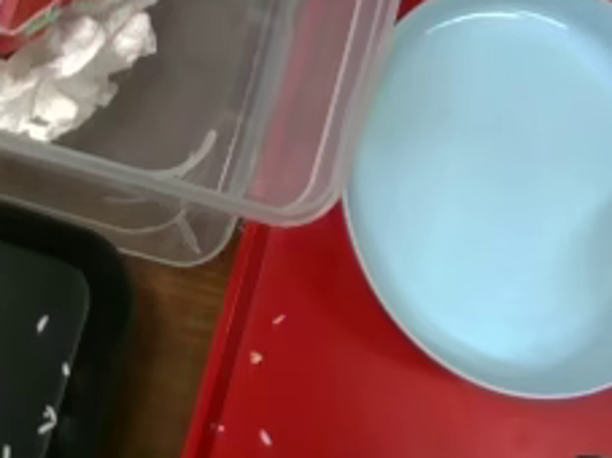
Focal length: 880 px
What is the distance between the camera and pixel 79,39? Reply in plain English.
Pixel 79,39 has a depth from the camera of 30.0 cm.
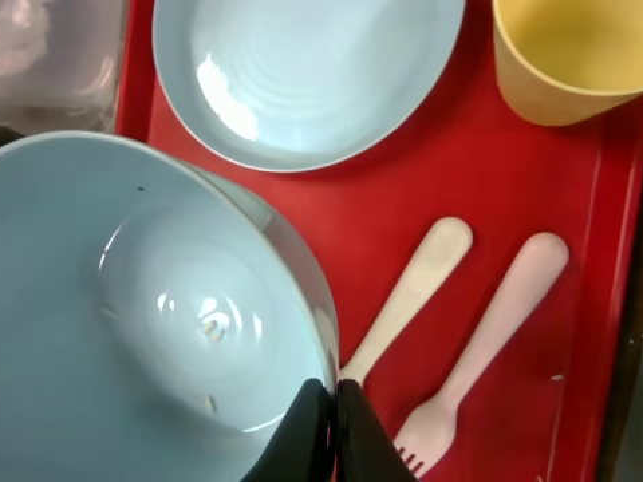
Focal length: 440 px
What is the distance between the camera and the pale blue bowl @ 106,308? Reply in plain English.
The pale blue bowl @ 106,308 has a depth from the camera of 15.1 cm.
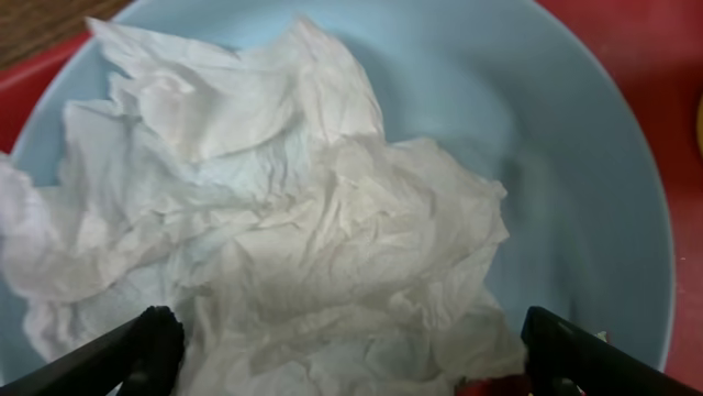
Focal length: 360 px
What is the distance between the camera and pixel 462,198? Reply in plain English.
Pixel 462,198 has a depth from the camera of 10.0 cm.
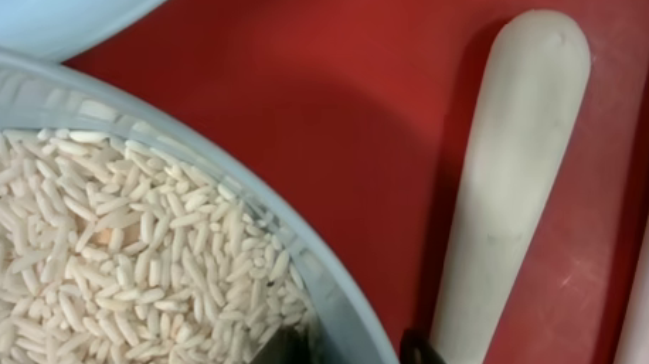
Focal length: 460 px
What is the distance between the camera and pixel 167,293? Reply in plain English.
Pixel 167,293 has a depth from the camera of 8.5 cm.
